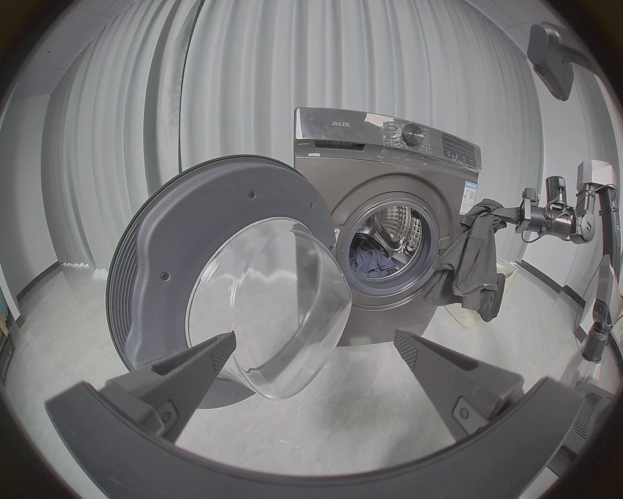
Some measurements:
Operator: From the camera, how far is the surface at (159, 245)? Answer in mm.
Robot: 117
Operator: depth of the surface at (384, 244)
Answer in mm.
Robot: 796
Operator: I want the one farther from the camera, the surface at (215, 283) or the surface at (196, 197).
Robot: surface at (215, 283)
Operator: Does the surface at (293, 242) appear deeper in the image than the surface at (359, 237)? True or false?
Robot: false
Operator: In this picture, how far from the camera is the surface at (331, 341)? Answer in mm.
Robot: 313
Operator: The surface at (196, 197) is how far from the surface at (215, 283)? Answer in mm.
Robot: 96
